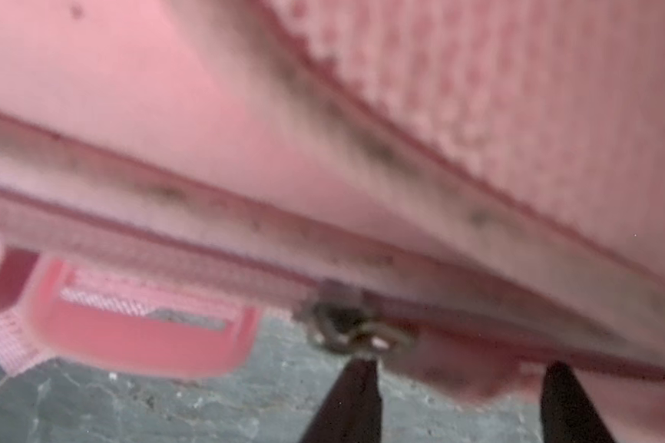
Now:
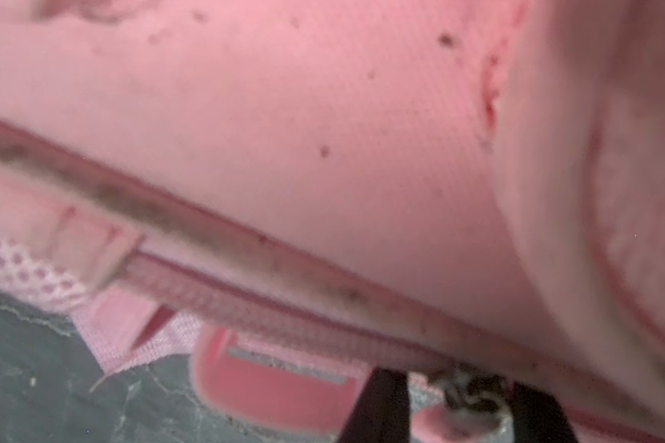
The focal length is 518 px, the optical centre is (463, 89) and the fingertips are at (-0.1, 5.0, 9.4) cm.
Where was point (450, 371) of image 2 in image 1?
[317, 298]
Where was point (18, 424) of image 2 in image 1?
out of view
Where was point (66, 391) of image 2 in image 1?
out of view
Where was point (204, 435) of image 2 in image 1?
[126, 427]
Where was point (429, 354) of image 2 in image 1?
[289, 281]
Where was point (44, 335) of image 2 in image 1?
out of view
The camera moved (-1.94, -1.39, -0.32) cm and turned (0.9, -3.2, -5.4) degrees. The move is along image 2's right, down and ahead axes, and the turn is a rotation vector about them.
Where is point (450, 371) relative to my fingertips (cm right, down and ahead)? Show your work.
Match in image 1: (317, 298)
Lens distortion: small
Corrected for the turn = (317, 298) rotated by (-0.9, 3.2, 5.4) degrees = (328, 291)
Parallax in x = 328 - 450 = -122 px
Pixels from centre = 328 - 463 = -135 px
Depth = (focal length * move right - pixels from centre * move ahead) / parallax = (518 * (-1.94) - (-135) * (-0.32)) / (-122) = (-1004.92 - 43.2) / (-122) = -1048.12 / (-122) = 8.6 cm
Right of the camera ≈ -0.2 cm
Down from the camera ≈ 4.4 cm
Offset = (right, down, depth) - fingertips = (-0.2, 4.4, 8.6) - (-0.1, 5.0, 9.4) = (-0.1, -0.6, -0.8) cm
Between the fingers? maybe
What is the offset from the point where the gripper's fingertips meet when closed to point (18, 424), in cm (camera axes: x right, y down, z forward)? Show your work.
Match in image 1: out of view, so can't triangulate
Depth by eye ≈ 16.3 cm
Right of the camera ≈ -14.0 cm
Down from the camera ≈ 9.9 cm
Offset = (right, down, depth) - fingertips = (-14.0, 9.9, 16.3) - (-0.1, 5.0, 9.4) = (-13.9, 4.9, 6.9) cm
Between the fingers? no
